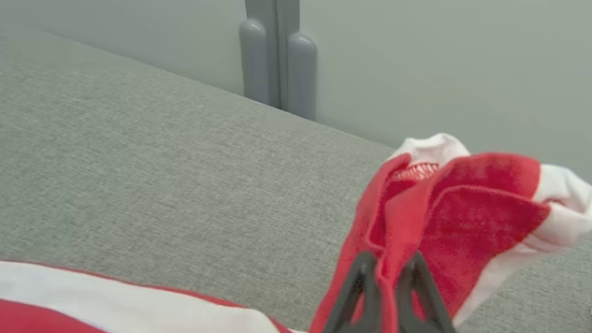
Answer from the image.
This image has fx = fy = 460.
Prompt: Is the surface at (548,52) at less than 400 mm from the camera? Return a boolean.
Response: false

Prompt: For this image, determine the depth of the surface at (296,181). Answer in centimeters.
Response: 29.6 cm

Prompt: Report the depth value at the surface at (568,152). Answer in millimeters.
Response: 571 mm

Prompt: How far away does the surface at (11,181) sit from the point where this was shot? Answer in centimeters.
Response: 27.8 cm

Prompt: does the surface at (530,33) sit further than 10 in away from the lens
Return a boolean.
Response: true

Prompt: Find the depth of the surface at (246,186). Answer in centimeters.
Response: 28.9 cm

